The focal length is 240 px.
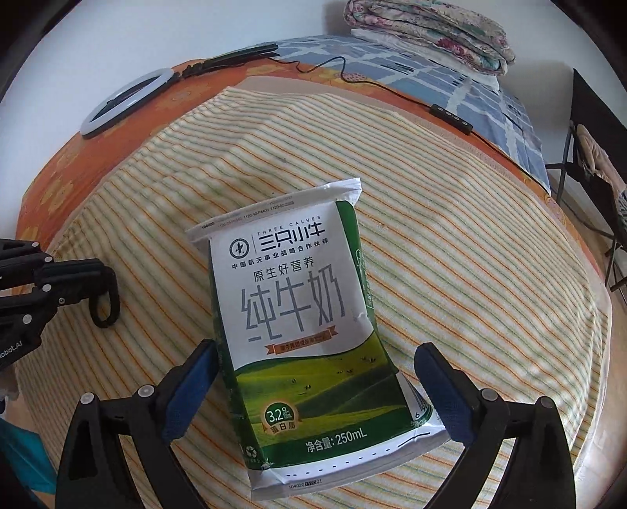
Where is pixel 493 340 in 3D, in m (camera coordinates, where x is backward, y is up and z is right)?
(-0.119, -0.044, 0.114)

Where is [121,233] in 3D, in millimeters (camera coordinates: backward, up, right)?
(-139, 30, -149)

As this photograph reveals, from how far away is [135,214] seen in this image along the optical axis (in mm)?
146

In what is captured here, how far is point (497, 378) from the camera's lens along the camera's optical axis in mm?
109

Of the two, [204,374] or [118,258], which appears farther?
[118,258]

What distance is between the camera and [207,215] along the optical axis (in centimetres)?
14.7

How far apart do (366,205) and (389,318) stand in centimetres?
7.6

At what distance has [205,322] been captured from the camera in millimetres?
120

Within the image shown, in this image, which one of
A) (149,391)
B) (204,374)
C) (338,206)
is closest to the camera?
(149,391)

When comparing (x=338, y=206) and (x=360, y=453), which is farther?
(x=338, y=206)

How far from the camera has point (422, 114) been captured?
0.259 m

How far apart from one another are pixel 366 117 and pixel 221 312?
21.9 centimetres

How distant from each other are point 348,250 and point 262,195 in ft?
0.276

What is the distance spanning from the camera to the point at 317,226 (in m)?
0.105

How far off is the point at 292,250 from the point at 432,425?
9.8cm

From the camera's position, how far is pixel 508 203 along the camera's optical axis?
0.545 feet

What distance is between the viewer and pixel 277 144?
176 mm

